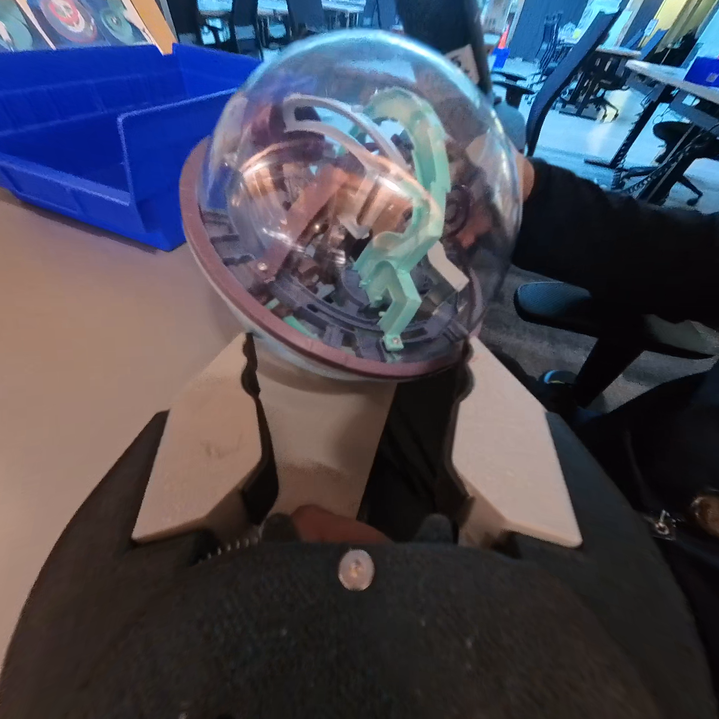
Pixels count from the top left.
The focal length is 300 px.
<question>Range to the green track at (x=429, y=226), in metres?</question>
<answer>0.10 metres</answer>
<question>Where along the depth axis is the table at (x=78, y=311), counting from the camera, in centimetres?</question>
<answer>22 centimetres</answer>
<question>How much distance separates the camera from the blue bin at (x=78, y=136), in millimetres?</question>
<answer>332 millimetres</answer>
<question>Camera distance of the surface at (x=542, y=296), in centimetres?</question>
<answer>40 centimetres</answer>
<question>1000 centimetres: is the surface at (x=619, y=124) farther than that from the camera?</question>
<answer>no</answer>
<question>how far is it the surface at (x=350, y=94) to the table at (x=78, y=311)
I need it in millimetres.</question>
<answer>240 millimetres</answer>
